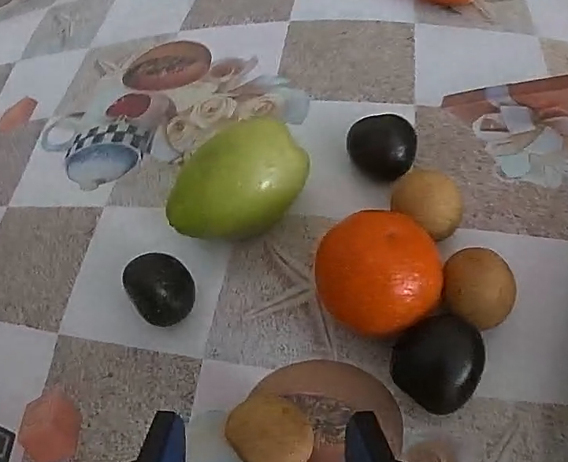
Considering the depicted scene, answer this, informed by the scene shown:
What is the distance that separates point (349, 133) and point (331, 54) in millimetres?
68

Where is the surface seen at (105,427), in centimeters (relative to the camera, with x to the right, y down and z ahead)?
(-6.5, 7.1, 15.8)

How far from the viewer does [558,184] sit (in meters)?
0.174

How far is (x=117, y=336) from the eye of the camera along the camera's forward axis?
0.580 feet

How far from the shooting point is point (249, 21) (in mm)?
260

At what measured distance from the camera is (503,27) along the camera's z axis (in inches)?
8.85

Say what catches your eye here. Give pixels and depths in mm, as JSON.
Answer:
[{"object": "small brown fruit", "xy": [269, 435], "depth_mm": 130}, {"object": "green mango", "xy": [237, 181], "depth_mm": 162}]

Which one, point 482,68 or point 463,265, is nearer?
point 463,265

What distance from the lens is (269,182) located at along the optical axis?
16.4 cm

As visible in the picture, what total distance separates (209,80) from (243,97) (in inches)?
1.01

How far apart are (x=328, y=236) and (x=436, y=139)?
0.079 m

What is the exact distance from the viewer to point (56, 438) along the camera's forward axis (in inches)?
6.23

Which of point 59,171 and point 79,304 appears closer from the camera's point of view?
point 79,304

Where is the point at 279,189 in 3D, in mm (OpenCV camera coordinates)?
(-2, -14, 166)

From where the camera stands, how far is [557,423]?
0.428 ft

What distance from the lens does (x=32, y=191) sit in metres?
0.230

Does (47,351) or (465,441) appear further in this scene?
(47,351)

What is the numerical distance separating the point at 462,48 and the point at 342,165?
9.7 centimetres
